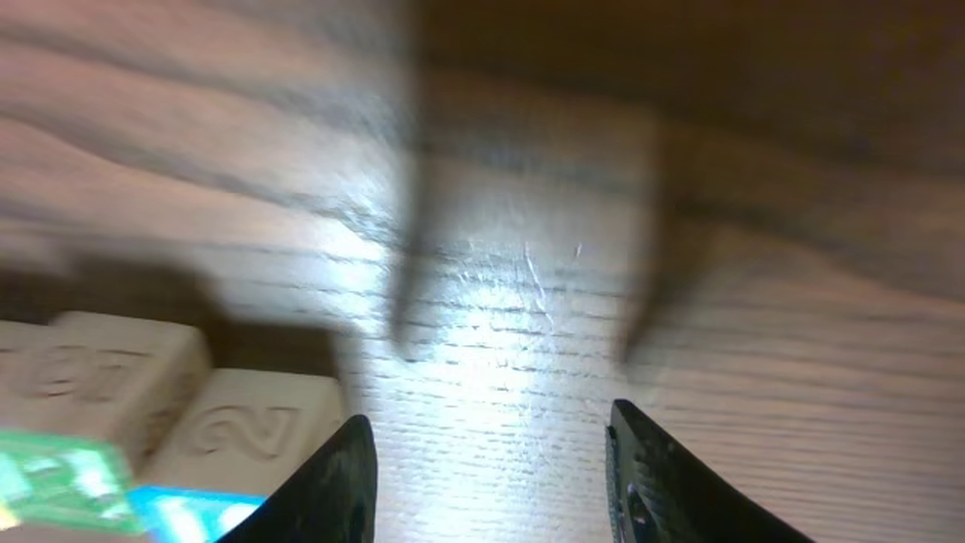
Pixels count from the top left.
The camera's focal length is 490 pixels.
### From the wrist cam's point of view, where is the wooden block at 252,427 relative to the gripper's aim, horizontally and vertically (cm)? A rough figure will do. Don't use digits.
five centimetres left; zero centimetres up

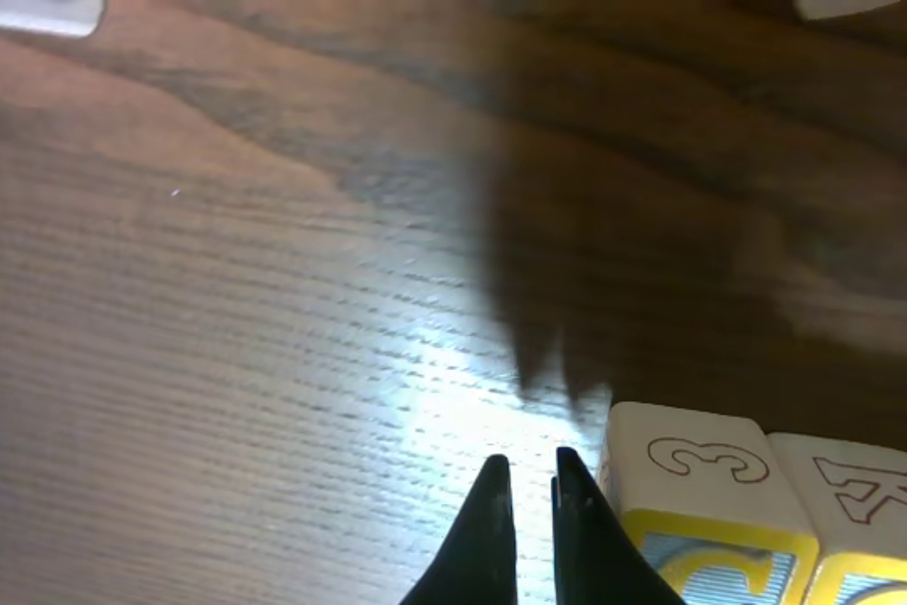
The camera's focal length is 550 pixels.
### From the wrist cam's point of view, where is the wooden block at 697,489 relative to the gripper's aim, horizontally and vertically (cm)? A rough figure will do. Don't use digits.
three centimetres right; one centimetre up

